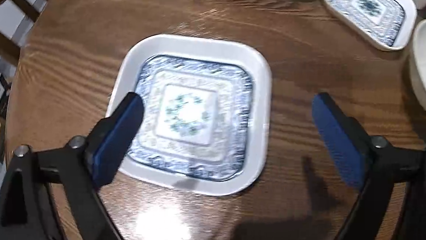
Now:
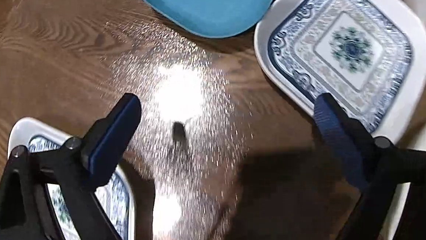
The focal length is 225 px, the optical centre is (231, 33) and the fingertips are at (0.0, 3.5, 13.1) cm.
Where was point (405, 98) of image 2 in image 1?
[404, 32]
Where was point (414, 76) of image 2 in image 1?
[407, 23]
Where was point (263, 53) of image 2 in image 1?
[325, 0]
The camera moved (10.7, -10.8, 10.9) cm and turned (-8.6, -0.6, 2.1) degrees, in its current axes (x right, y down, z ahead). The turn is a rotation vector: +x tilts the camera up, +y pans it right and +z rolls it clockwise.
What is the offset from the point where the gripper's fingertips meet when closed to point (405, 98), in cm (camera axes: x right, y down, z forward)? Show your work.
Same point in image 1: (404, 32)
Lens distortion: too large to triangulate
Depth: about 14.8 cm
Right of the camera: about 15.3 cm
Down from the camera: about 5.7 cm
From the fingertips = (right, down, depth) - fingertips = (15.3, 5.7, 14.8) - (0.0, 3.5, 13.1) = (15.3, 2.2, 1.7) cm
Between the fingers? no
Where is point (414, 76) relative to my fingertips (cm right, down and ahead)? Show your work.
Same point in image 1: (407, 23)
Lens distortion: too large to triangulate
Depth: about 15.4 cm
Right of the camera: about 16.9 cm
Down from the camera: about 4.0 cm
From the fingertips = (right, down, depth) - fingertips = (16.9, 4.0, 15.4) - (0.0, 3.5, 13.1) = (16.9, 0.5, 2.3) cm
Between the fingers? no
